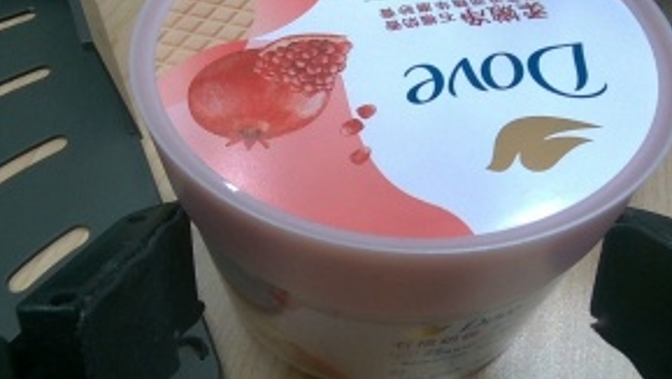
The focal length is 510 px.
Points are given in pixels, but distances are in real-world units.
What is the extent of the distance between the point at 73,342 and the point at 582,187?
67mm

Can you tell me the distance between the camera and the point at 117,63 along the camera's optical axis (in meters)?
0.200

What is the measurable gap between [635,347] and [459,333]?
1.13 inches

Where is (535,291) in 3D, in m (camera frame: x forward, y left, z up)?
(0.077, -0.031, -0.016)

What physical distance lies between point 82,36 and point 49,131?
0.047m

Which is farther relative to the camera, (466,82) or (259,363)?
(259,363)

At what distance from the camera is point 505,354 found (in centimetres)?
12.6

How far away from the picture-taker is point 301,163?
2.64 inches

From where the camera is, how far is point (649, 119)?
7.1 cm

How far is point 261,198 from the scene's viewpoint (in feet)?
0.210

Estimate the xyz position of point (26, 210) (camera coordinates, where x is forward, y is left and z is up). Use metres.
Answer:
(0.157, 0.095, -0.007)

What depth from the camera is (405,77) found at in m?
0.075

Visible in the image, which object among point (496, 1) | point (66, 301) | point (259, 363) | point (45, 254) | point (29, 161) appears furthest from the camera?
point (29, 161)

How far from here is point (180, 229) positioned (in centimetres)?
8.8

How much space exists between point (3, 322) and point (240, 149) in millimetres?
109

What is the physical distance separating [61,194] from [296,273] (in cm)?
12.3

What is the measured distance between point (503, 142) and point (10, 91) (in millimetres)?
189

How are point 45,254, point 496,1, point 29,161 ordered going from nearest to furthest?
point 496,1 → point 45,254 → point 29,161

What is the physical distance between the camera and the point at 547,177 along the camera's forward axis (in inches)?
2.55

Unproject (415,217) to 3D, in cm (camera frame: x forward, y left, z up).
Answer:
(6.2, -1.0, -0.3)

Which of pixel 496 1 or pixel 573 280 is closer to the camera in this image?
pixel 496 1

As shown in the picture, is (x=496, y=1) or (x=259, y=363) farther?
(x=259, y=363)

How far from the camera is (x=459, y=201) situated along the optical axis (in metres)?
0.063
